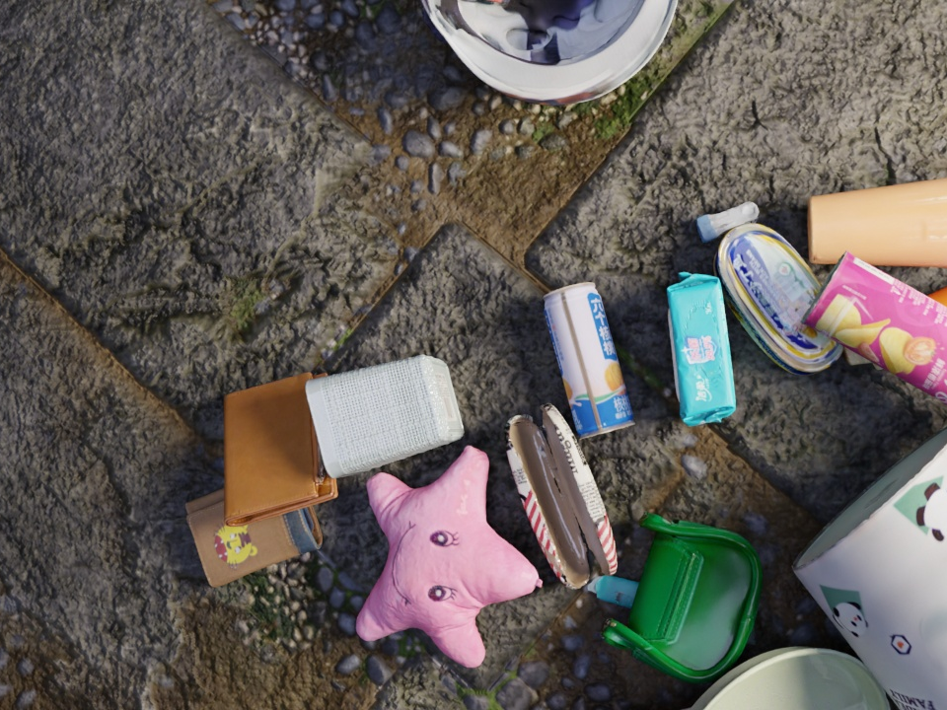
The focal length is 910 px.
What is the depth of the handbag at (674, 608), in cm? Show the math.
Endpoints: (591, 583), (740, 656)
Actual span ~ 14.2 cm
Span in the image = sqrt((740 - 591)**2 + (656 - 583)**2) = 166 px
Distance from the camera = focal length * actual span / span in the image = 910 * 14.2 / 166 = 77.8 cm
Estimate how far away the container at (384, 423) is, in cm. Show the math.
Endpoints: (314, 431), (456, 396)
Actual span ~ 13.2 cm
Span in the image = sqrt((456 - 314)**2 + (431 - 396)**2) = 146 px
Distance from the camera = focal length * actual span / span in the image = 910 * 13.2 / 146 = 82.3 cm
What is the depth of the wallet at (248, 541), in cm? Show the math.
Endpoints: (198, 554), (314, 510)
Actual span ~ 11.8 cm
Span in the image = sqrt((314 - 198)**2 + (554 - 510)**2) = 124 px
Distance from the camera = focal length * actual span / span in the image = 910 * 11.8 / 124 = 86.6 cm
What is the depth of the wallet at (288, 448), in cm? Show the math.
Endpoints: (281, 379), (280, 514)
Actual span ~ 12.5 cm
Span in the image = sqrt((281 - 280)**2 + (514 - 379)**2) = 135 px
Distance from the camera = focal length * actual span / span in the image = 910 * 12.5 / 135 = 84.3 cm
